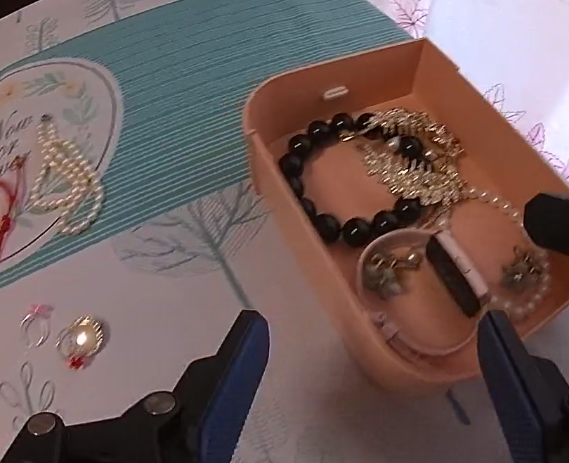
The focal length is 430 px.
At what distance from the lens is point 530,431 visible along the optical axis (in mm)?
63

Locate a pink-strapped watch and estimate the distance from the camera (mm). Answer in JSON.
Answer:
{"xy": [460, 282], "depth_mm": 188}

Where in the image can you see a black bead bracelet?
(309, 187)

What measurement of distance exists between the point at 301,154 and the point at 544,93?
0.993 feet

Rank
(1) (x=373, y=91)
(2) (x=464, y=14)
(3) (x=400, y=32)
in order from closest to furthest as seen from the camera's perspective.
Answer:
(1) (x=373, y=91) < (3) (x=400, y=32) < (2) (x=464, y=14)

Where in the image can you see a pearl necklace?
(67, 180)

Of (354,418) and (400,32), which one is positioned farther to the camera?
(400,32)

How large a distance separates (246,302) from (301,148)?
0.300ft

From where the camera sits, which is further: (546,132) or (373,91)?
(546,132)

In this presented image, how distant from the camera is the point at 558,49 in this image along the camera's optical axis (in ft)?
1.058

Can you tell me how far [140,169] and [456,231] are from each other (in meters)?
0.189

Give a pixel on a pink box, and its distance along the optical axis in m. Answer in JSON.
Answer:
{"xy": [309, 236], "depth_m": 0.173}

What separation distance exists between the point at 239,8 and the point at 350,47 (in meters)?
0.113

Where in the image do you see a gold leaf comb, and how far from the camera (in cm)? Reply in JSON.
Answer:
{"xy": [409, 177], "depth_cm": 21.9}

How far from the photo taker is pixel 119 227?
9.15 inches

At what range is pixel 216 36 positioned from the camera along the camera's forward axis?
1.060 feet

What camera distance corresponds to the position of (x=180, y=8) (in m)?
0.351

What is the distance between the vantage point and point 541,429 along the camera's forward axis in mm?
60

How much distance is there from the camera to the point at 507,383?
0.076 m

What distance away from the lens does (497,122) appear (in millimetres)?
210

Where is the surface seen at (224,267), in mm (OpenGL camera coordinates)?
(-31, -18, -219)

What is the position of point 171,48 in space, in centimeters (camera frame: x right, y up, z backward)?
(-9.7, 14.3, -31.8)
